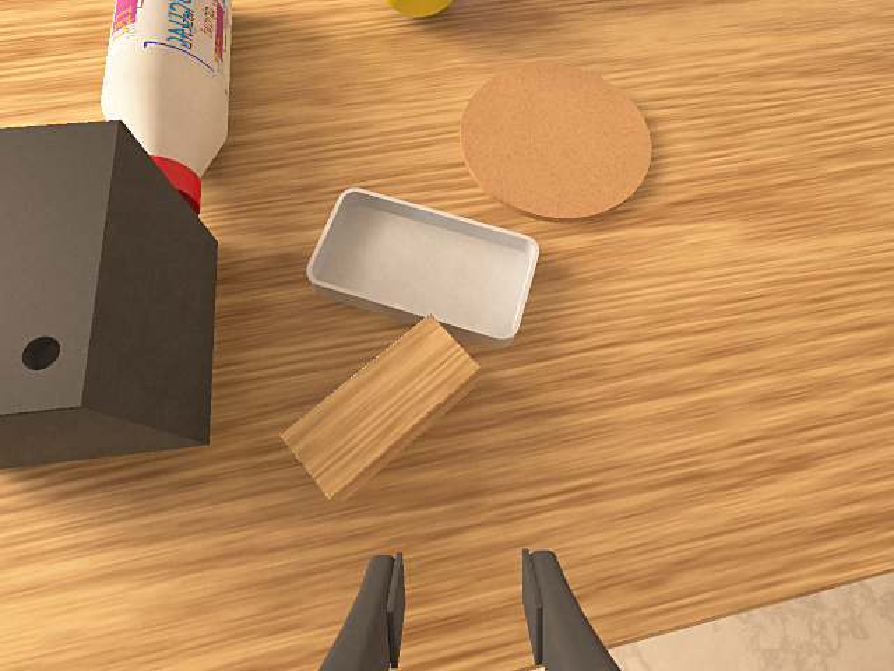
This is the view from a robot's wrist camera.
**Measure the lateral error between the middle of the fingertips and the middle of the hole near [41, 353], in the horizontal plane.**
124 millimeters

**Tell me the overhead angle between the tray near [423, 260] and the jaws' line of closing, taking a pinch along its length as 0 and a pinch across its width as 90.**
19 deg

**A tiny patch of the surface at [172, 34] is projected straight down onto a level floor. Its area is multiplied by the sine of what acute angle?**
63 deg

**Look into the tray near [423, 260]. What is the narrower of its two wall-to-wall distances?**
48 millimeters

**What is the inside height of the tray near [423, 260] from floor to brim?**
11 millimeters

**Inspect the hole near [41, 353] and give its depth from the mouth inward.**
5 millimeters

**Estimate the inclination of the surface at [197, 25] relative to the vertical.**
41 deg

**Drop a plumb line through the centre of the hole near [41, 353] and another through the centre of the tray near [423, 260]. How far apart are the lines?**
119 millimeters

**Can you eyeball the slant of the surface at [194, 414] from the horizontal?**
90 deg

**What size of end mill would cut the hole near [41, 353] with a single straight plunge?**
10 millimeters

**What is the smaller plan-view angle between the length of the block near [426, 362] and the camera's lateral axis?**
42 deg

